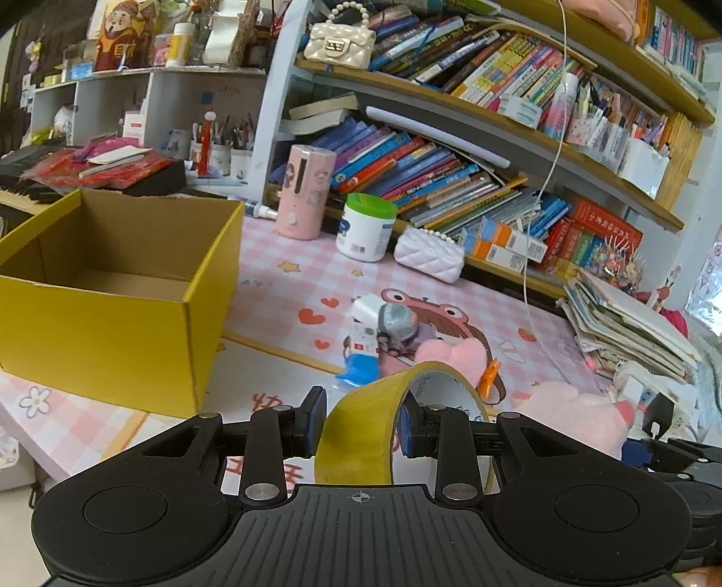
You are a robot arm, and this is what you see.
### Camera distance of the point at 480,372 (centimeters)? No need to be exact. Digits only.
35

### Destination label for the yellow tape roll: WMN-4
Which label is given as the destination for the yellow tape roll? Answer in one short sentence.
The yellow tape roll should go to WMN-4.

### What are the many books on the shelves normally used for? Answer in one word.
Reading

### Okay, how far behind the point at 335,32 does the point at 443,189 sit (centimeters)? No need to be exact. Digits only.
20

### How far from the yellow tape roll at 361,429 is the point at 187,146 (centimeters)? No need to be exact. Digits only.
105

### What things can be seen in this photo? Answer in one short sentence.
There is a yellow box, a roll of tape, shelves of books, a pink cup, a green-lidded tub, small bags, pink plush toys and a stack of papers.

### How far off is the yellow tape roll at 361,429 from whoever took this picture (centimeters)? No need to be exact. Digits only.
12

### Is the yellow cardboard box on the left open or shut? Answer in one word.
Open

